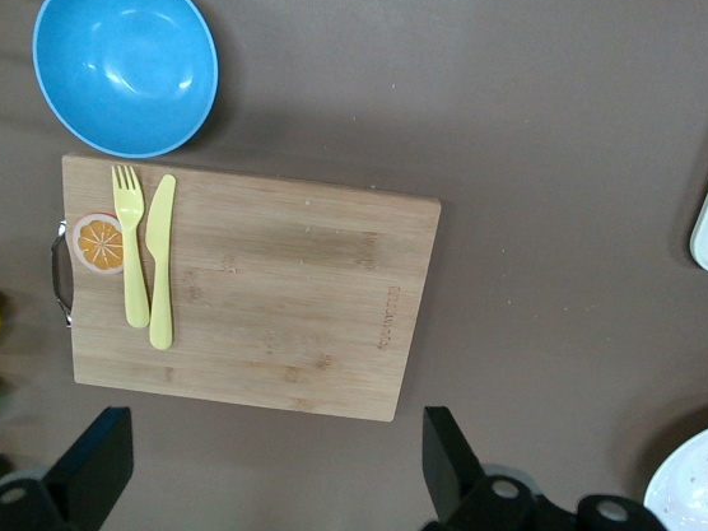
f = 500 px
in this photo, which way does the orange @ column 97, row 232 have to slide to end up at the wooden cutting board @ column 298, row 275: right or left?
right
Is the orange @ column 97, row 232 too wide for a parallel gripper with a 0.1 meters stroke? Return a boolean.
False
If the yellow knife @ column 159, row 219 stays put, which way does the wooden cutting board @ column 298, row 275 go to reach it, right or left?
left
